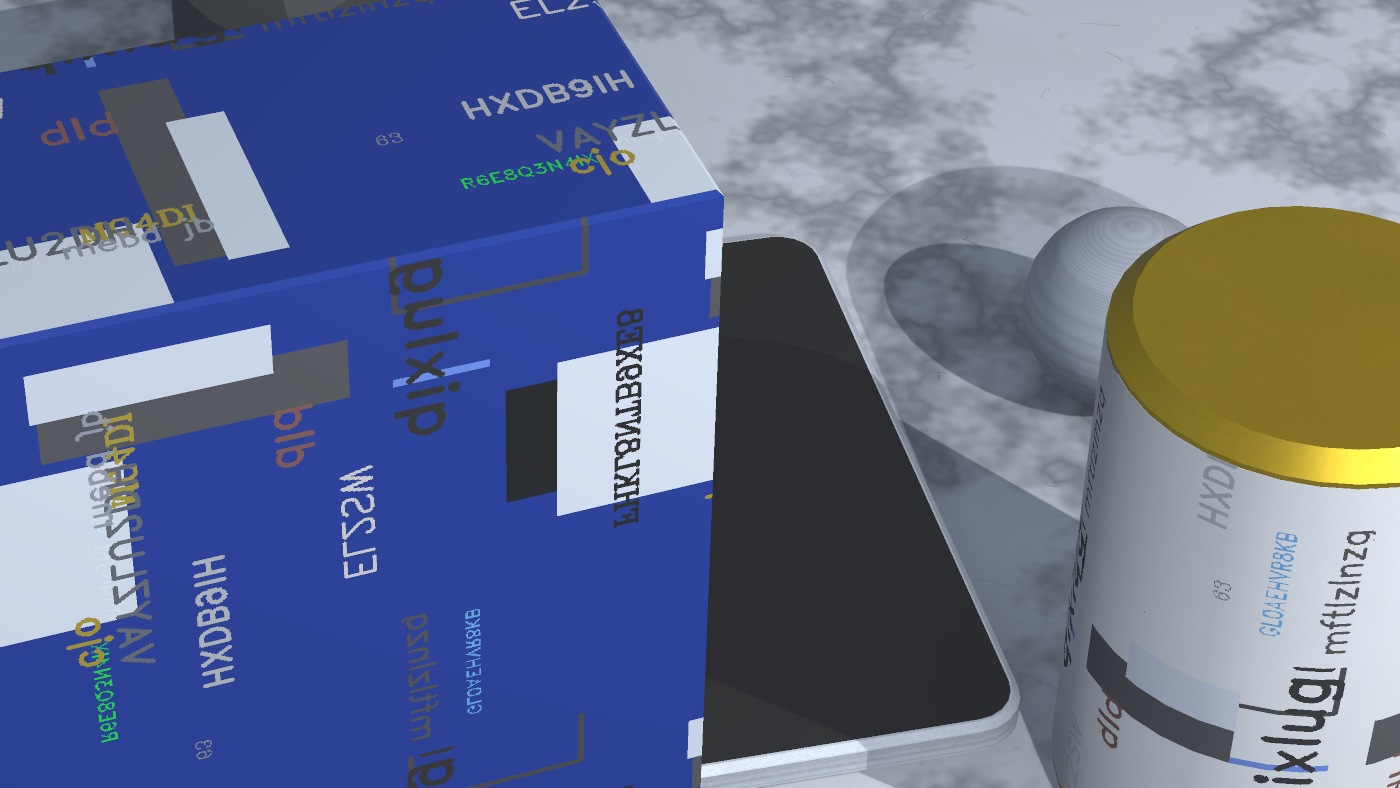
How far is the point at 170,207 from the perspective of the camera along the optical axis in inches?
17.95

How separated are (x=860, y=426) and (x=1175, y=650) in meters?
0.138

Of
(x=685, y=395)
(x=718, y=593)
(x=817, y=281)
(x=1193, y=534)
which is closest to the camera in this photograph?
(x=685, y=395)

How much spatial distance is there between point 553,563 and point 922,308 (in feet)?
0.957

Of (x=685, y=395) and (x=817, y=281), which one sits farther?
(x=817, y=281)

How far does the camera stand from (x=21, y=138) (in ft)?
1.531

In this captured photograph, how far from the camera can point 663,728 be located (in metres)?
0.523

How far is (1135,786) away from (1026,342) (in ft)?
0.518

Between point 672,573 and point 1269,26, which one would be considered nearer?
point 672,573

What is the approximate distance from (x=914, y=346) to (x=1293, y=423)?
19.5cm

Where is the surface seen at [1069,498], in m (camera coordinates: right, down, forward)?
(0.076, 0.022, 0.725)

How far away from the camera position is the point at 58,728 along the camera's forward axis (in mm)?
477

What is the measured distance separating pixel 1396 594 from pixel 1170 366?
0.177 feet

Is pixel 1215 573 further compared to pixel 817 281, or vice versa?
pixel 817 281

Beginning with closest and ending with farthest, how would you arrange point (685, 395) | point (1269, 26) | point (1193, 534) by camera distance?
point (685, 395) < point (1193, 534) < point (1269, 26)

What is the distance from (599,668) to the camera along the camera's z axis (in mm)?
509

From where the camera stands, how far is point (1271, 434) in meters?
0.572

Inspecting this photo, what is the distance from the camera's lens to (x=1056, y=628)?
69.5cm

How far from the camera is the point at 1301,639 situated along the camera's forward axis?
0.592 m

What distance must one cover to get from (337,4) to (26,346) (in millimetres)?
418

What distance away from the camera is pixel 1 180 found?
0.459 meters

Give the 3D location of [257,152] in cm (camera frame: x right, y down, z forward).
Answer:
(-5.9, -3.2, 46.6)

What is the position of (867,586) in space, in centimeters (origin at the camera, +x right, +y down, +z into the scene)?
(3.3, 3.8, 69.1)
